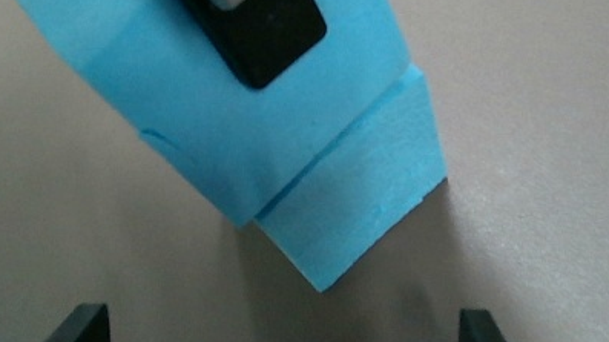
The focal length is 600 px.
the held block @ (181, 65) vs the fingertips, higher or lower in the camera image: higher
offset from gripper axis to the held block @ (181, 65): left: 18 millimetres, up: 73 millimetres
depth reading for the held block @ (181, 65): 113 millimetres
